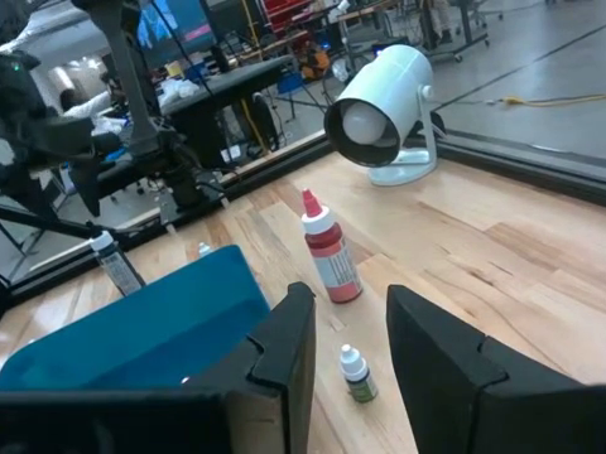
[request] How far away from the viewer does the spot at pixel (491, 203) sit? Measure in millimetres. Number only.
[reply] 458
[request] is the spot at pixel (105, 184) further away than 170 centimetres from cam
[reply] No
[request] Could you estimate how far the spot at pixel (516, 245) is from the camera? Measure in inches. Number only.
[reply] 15.2
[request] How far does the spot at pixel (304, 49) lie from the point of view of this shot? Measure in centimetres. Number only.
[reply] 408.6
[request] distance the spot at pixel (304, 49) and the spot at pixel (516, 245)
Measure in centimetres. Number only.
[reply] 411.4
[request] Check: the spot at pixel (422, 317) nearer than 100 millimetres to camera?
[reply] Yes
